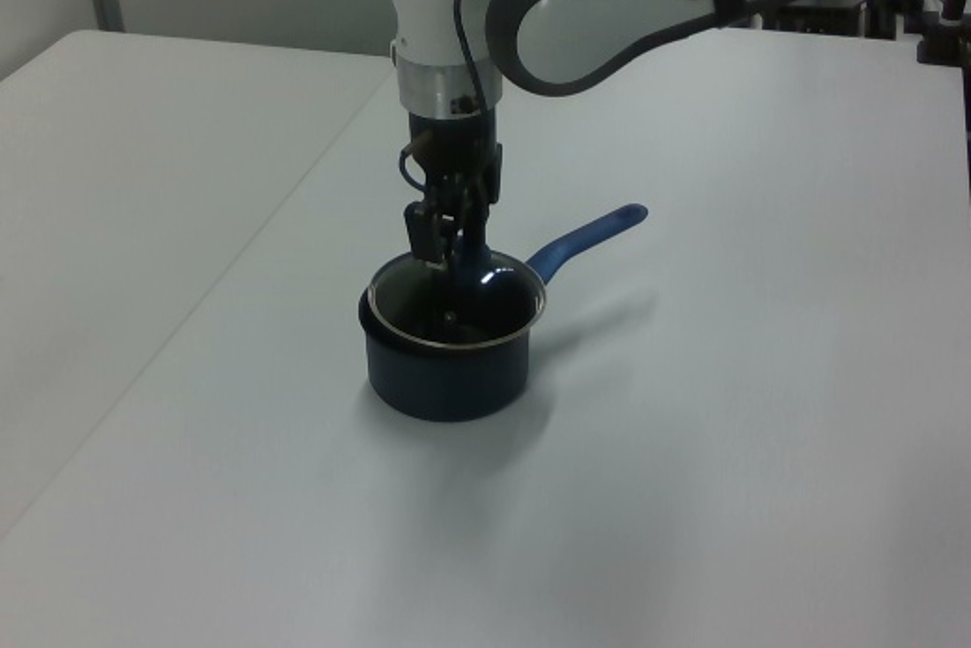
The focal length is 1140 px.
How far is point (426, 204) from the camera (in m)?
0.967
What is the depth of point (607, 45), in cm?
78.7
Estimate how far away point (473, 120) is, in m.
0.942
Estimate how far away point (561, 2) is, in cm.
77.0
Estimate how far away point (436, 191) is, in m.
0.976
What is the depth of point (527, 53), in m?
0.792
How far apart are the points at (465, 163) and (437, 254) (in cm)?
8.5
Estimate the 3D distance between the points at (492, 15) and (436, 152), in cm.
16.7
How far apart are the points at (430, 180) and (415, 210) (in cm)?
3.0
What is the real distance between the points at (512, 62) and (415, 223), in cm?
20.0
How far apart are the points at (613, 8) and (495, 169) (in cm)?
28.9
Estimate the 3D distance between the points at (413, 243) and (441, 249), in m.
0.025
